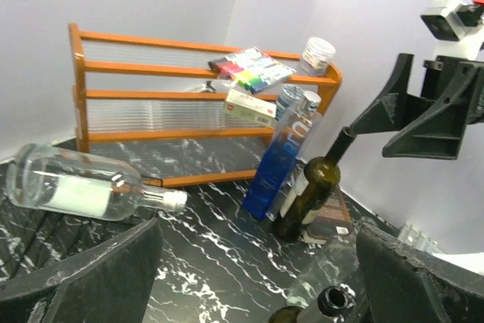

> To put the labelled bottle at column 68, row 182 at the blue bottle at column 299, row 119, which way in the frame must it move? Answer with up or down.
up
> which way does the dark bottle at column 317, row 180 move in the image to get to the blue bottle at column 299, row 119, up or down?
up
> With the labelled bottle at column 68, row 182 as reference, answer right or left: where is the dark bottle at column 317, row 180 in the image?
right
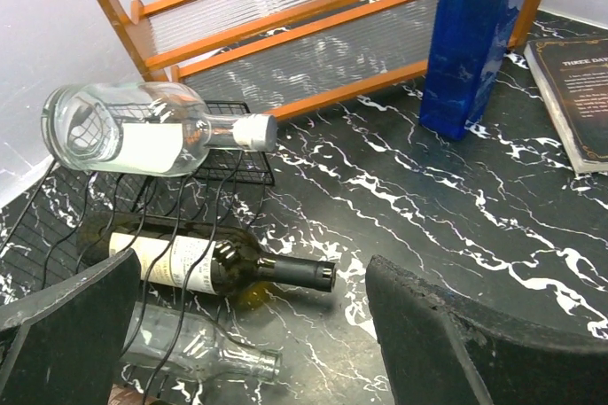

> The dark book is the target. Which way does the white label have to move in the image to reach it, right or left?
right
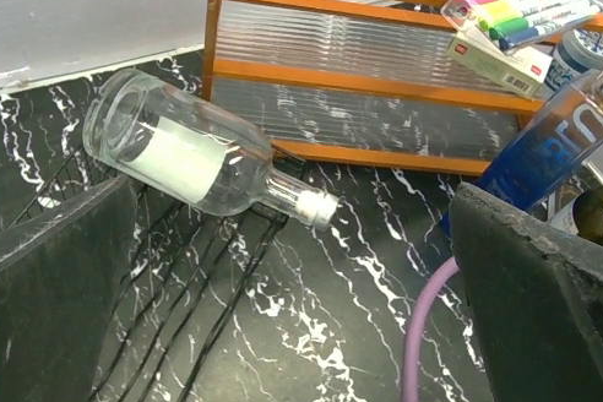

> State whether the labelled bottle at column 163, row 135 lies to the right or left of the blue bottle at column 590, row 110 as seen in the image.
left
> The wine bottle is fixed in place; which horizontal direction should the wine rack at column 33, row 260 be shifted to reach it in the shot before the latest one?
right
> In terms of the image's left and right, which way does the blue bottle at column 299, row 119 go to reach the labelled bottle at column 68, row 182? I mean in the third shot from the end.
left
